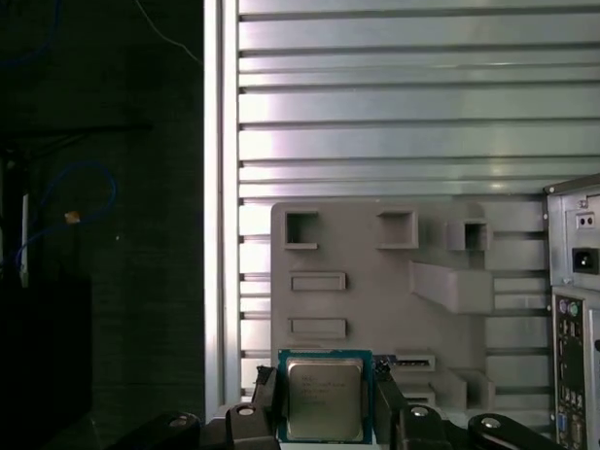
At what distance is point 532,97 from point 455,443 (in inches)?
16.21

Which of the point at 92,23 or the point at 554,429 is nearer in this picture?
the point at 554,429

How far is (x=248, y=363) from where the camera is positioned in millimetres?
398

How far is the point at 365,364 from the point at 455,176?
12.11 inches

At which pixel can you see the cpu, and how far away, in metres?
(326, 394), 0.142 metres

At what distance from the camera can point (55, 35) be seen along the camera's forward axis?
131.6 centimetres

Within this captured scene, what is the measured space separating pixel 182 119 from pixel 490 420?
4.369 ft

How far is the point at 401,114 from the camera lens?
406 millimetres

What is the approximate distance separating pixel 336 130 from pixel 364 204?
0.276 feet

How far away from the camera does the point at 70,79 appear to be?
4.287 feet

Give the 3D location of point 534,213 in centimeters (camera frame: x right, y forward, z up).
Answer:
(24.4, 39.6, 1.2)

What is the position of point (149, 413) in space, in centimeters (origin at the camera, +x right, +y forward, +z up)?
(-49.1, 123.7, -61.5)

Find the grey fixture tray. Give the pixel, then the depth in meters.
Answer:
(362,256), 0.393 meters

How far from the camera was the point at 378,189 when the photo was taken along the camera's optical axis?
40.3 cm

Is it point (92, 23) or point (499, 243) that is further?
point (92, 23)

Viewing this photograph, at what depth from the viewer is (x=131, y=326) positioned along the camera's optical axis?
49.45 inches

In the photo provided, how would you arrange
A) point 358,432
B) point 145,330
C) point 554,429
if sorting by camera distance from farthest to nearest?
point 145,330, point 554,429, point 358,432

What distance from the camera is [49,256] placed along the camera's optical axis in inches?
50.19

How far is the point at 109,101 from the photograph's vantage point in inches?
51.16
